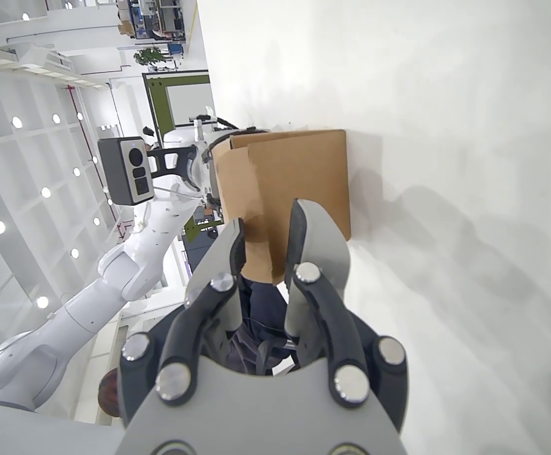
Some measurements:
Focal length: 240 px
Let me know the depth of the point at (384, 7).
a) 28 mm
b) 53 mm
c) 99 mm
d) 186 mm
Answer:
c)
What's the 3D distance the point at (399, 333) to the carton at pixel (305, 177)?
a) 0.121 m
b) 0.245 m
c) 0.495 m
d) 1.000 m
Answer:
a)
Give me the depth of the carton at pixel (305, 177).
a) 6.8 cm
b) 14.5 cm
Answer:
b)
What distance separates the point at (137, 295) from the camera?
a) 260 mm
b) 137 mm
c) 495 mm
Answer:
c)
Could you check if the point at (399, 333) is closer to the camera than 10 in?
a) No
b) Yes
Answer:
b)
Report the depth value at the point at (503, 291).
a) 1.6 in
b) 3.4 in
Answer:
b)
